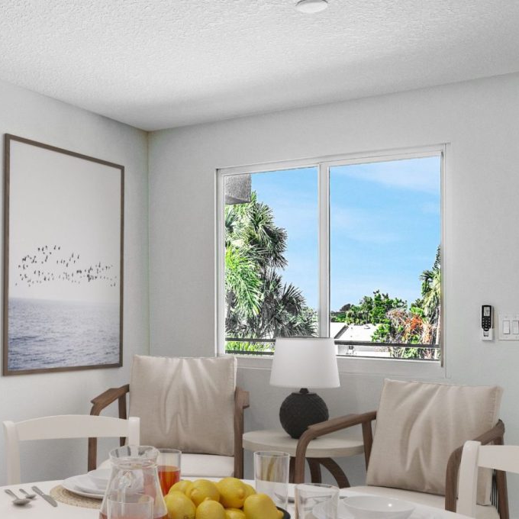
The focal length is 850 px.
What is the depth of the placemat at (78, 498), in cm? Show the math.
Edge pixels: (50, 490), (100, 506)
Physical size ≈ 11.0 cm
Size in the image = √((100 − 50)² + (506 − 490)²) = 52 px
Depth = focal length × physical size / size in the image = 850 × 11.0 / 52 = 179.8 cm
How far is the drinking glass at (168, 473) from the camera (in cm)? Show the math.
Edge pixels: (169, 449), (168, 492)
Physical size ≈ 8.3 cm
Size in the image = √((169 − 168)² + (492 − 449)²) = 43 px
Depth = focal length × physical size / size in the image = 850 × 8.3 / 43 = 164.1 cm
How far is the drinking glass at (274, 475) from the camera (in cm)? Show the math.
Edge pixels: (279, 451), (277, 506)
Physical size ≈ 9.5 cm
Size in the image = √((279 − 277)² + (506 − 451)²) = 55 px
Depth = focal length × physical size / size in the image = 850 × 9.5 / 55 = 146.8 cm
